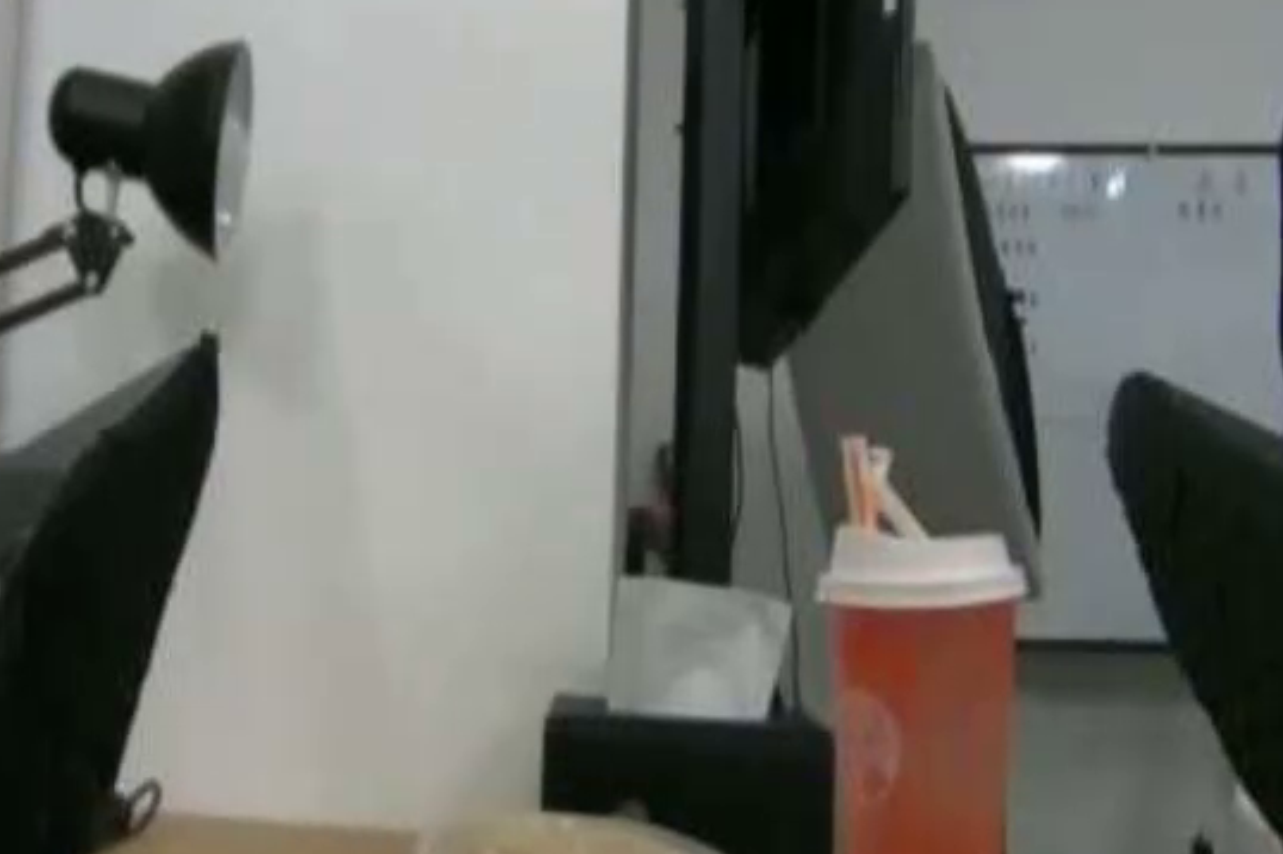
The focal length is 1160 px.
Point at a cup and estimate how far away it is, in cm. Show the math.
Pixel: (926, 609)
Endpoints: (837, 829), (1001, 840)
Size in the image = sqrt((1001 - 837)^2 + (840 - 829)^2) = 164 px
Real size: about 6.8 cm
Distance from the camera = focal length * real size / size in the image = 1160 * 6.8 / 164 = 48.1 cm
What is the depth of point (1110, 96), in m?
3.047
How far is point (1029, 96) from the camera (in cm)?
306.5
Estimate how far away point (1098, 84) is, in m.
3.052
